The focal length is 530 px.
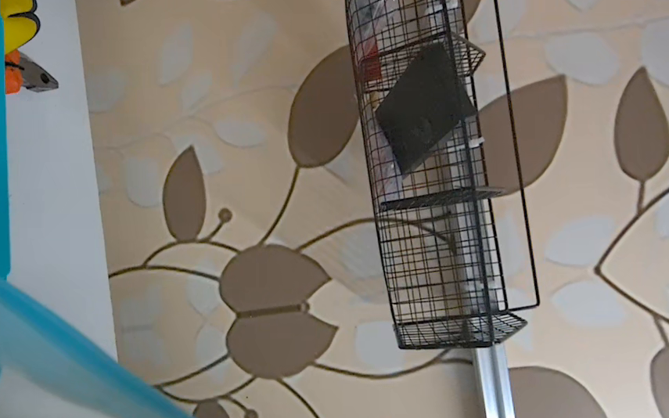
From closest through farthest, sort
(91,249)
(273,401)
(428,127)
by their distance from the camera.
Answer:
(428,127) → (91,249) → (273,401)

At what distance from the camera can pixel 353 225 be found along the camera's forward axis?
2.046 feet

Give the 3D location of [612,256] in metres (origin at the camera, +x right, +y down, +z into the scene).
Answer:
(0.291, 0.049, 0.604)

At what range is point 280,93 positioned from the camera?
0.636m

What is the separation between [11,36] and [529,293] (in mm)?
555

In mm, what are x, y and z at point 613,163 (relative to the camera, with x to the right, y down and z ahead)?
(293, -44, 609)

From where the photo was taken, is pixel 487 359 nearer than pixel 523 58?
Yes

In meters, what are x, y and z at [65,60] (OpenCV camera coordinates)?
(-0.290, -0.148, 0.532)

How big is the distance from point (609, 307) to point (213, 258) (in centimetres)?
44.4

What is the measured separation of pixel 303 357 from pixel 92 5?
498mm

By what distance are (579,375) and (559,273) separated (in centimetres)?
10.5

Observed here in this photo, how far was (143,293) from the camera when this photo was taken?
0.632m

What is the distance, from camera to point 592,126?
0.613 m

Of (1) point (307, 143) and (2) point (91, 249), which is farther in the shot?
(1) point (307, 143)

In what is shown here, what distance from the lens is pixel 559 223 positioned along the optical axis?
607mm

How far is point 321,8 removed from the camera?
638mm

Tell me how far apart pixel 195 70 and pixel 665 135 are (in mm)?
530

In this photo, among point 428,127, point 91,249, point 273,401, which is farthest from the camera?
point 273,401

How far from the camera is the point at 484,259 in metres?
0.574

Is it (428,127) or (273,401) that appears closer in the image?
(428,127)

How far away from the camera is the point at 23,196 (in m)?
0.428

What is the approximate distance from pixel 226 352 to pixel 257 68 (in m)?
0.328

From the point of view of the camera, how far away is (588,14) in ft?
2.032
